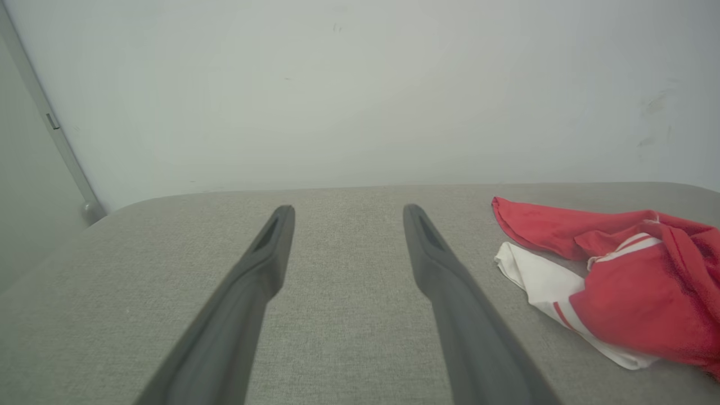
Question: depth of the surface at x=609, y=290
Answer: 20.0 cm.

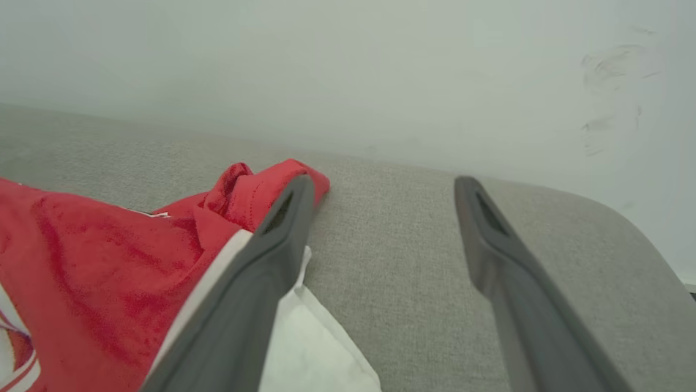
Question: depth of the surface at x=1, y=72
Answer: 68.8 cm.

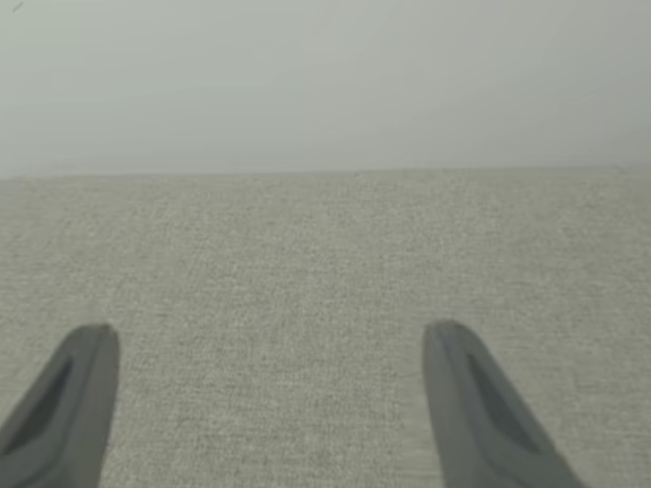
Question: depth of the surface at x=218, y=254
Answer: 32.6 cm.

